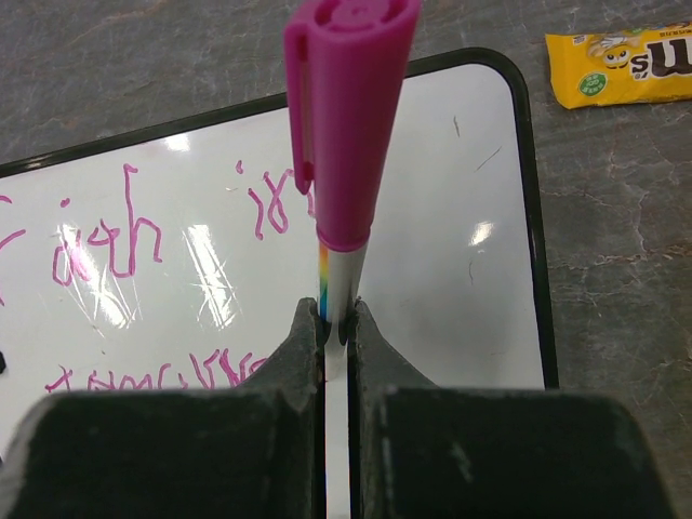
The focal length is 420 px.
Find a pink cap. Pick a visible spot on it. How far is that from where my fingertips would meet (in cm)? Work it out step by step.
Where the fingertips would meet: at (337, 312), depth: about 14.9 cm
Pink cap: at (347, 45), depth: about 4.3 cm
Forward = object depth - fingertip depth = 4.3 - 14.9 = -10.6 cm
Right of the fingertips: about 0.3 cm
Down from the fingertips: about -4.0 cm
Distance = sqrt(forward^2 + right^2 + down^2) = sqrt((-10.6)^2 + 0.3^2 + (-4.0)^2) = 11.3 cm
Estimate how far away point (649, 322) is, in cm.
22.9
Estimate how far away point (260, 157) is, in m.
0.171
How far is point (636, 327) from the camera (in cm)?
23.0
